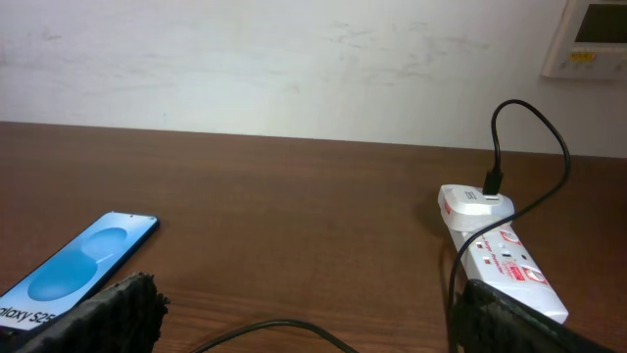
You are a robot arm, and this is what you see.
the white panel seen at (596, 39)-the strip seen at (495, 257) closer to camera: The strip
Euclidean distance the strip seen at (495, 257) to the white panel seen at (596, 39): 435 mm
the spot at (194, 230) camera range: 381 mm
